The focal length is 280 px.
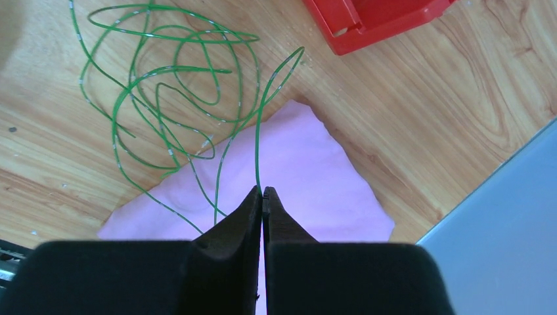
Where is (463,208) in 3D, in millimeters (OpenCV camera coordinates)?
(264, 74, 395)

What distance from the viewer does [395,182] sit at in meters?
0.31

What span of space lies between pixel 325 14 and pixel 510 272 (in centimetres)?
37.5

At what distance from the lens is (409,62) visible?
24.9 centimetres

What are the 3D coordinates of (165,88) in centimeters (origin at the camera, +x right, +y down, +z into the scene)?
(-8.5, -5.2, 21.8)

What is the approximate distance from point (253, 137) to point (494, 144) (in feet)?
0.91

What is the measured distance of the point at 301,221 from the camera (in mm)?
261

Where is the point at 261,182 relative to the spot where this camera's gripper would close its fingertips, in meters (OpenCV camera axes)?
(-0.006, 0.002, 0.084)

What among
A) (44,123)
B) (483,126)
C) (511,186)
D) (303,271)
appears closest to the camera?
(303,271)

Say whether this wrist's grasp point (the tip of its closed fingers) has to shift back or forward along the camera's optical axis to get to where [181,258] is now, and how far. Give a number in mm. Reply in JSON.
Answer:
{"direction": "back", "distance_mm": 116}

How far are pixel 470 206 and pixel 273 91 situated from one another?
0.36 meters

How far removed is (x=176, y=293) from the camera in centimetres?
3.1

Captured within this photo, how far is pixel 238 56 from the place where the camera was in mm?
218

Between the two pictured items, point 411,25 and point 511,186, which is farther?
point 511,186

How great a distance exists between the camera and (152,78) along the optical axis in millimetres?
213

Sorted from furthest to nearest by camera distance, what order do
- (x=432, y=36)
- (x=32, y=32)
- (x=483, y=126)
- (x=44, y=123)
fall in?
(x=483, y=126)
(x=432, y=36)
(x=44, y=123)
(x=32, y=32)

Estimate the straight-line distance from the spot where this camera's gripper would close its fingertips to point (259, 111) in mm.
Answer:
95

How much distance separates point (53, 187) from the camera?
23.4 cm

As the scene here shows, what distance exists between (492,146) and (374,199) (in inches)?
6.41

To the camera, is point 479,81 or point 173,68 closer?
point 173,68

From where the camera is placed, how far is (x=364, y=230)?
279 millimetres

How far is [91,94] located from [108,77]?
19mm

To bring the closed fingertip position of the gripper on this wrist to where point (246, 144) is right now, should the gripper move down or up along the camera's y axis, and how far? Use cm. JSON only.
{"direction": "up", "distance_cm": 2.9}

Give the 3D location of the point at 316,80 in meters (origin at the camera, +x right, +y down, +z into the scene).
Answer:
(0.034, -0.064, 0.239)

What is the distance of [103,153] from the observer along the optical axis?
0.757 ft

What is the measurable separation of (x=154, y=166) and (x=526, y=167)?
471 mm

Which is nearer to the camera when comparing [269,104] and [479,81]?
[269,104]
